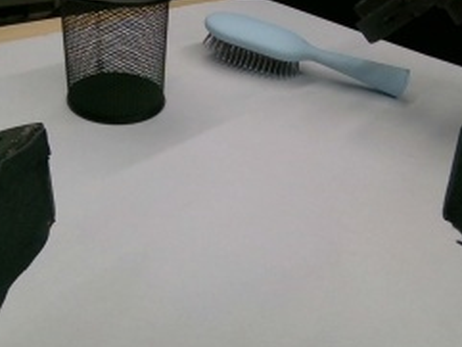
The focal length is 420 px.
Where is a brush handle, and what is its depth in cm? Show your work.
Pixel: (384, 77)
Opposite edges: (305, 51), (405, 85)
Span in the image = sqrt((405 - 305)^2 + (85 - 51)^2) = 106 px
Actual span: about 11.1 cm
Distance = focal length * actual span / span in the image = 420 * 11.1 / 106 = 44.0 cm
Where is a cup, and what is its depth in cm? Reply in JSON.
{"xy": [114, 0], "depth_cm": 27.6}
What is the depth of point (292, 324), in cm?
20.5
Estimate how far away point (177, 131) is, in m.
0.338
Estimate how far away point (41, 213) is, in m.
0.083
